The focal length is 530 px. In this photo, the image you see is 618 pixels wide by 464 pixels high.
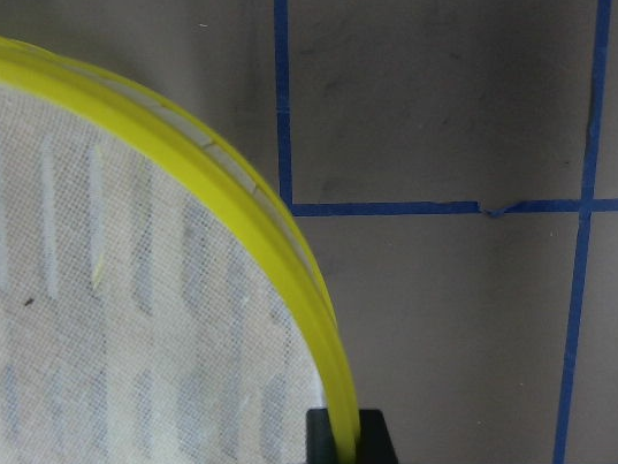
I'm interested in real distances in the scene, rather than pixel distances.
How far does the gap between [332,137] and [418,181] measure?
76 millimetres

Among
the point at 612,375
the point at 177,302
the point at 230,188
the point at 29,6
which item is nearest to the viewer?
the point at 230,188

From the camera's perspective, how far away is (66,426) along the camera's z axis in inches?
6.83

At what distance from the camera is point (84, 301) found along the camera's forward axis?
0.17 metres

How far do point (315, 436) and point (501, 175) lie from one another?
33.1cm

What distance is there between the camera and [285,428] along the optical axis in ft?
0.55

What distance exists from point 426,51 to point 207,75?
16.5 cm

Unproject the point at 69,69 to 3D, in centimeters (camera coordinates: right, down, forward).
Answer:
(-5.4, -3.7, 12.1)

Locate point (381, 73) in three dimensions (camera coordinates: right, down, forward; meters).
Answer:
(0.055, -0.120, 0.404)

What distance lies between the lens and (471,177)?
0.42 m

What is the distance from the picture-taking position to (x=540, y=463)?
18.47 inches

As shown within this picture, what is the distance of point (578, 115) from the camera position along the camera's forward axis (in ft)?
1.34

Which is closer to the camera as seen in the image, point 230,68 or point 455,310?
point 230,68

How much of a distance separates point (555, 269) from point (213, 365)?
351 mm

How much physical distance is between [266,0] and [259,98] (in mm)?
70

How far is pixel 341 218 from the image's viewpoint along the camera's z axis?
1.400 ft

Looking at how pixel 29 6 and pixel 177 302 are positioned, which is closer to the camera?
pixel 177 302

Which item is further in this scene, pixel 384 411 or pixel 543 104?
pixel 384 411

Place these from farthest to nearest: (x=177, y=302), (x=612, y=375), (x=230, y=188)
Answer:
1. (x=612, y=375)
2. (x=177, y=302)
3. (x=230, y=188)

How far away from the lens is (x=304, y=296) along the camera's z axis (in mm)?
127

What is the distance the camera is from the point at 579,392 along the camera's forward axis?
17.88 inches

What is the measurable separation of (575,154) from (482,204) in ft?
0.26

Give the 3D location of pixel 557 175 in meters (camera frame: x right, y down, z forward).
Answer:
(0.194, -0.044, 0.417)
